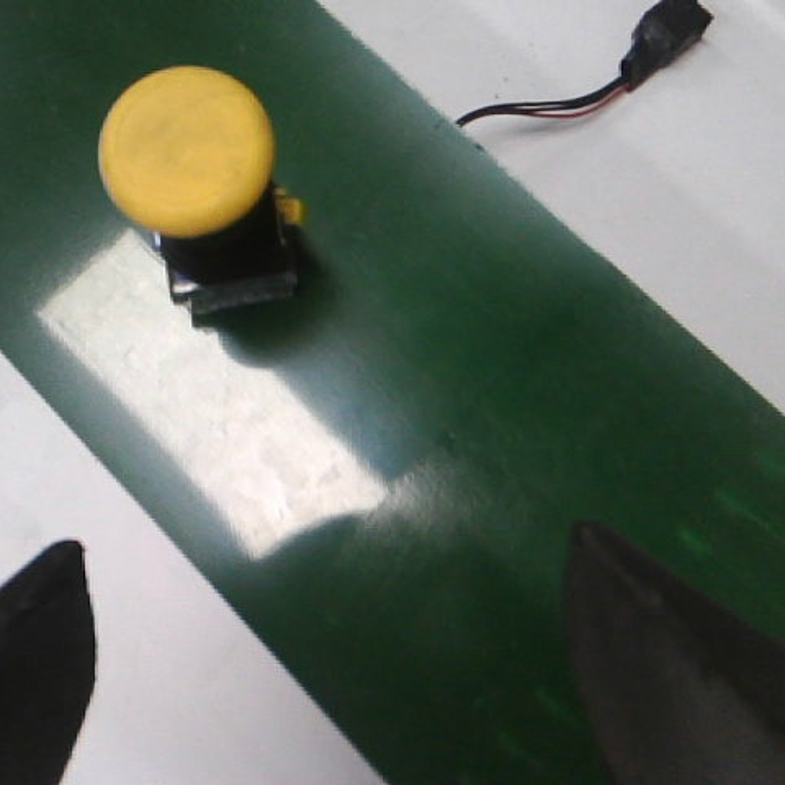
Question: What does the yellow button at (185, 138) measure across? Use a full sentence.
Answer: The span of the yellow button at (185, 138) from edge to edge is 3.4cm.

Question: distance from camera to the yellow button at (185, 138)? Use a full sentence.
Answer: The depth of the yellow button at (185, 138) is 15.9cm.

